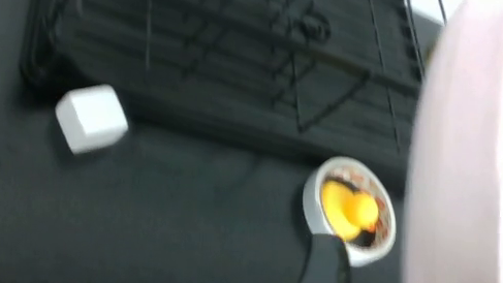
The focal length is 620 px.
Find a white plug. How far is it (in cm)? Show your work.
Pixel: (93, 119)
Edge pixels: (61, 130), (121, 106)
Size in the image = √((121 − 61)² + (130 − 106)²) = 65 px
Actual size ≈ 4.5 cm
Depth = focal length × actual size ÷ size in the image = 620 × 4.5 ÷ 65 = 42.9 cm
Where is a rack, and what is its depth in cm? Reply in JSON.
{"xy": [207, 66], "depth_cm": 54.9}
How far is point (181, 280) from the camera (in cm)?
44.8
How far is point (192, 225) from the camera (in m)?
0.475
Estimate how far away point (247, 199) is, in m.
0.517
